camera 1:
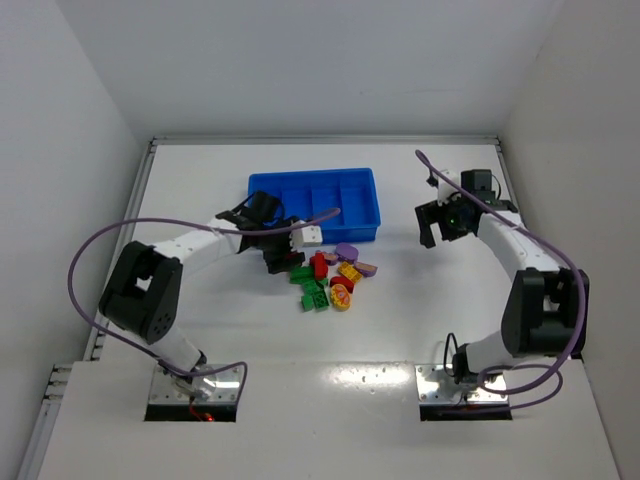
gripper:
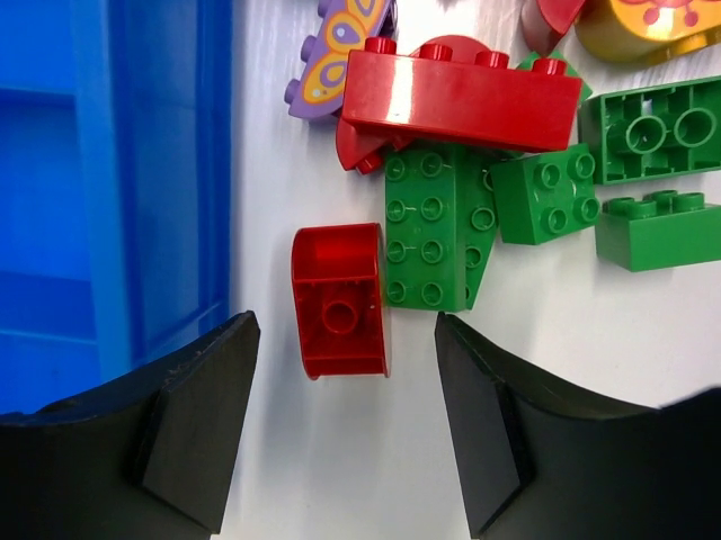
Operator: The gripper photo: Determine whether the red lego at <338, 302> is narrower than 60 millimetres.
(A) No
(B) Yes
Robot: (B)
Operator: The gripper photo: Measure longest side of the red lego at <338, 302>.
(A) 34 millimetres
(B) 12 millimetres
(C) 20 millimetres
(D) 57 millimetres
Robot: (D)
